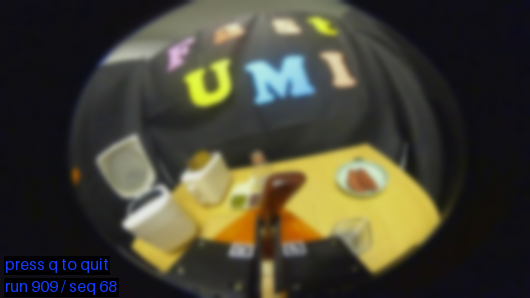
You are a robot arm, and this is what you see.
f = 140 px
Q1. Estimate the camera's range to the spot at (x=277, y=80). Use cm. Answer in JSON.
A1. {"answer_cm": 63.7}

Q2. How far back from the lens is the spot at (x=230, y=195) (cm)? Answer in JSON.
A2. {"answer_cm": 50.8}

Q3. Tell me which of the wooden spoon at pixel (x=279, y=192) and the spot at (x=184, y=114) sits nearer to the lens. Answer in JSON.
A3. {"answer": "wooden spoon at pixel (x=279, y=192)"}

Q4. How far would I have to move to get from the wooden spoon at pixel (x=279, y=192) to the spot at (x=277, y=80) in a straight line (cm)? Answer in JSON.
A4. {"answer_cm": 72.4}

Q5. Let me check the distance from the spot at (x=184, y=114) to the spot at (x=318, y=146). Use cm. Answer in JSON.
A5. {"answer_cm": 89.2}

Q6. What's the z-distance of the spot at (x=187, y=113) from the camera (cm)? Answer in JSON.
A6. {"answer_cm": 74.4}

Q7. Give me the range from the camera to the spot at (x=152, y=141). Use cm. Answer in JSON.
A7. {"answer_cm": 80.7}

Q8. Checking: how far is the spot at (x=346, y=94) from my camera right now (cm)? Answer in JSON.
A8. {"answer_cm": 59.8}

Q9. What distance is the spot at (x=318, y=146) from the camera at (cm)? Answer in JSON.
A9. {"answer_cm": 74.1}

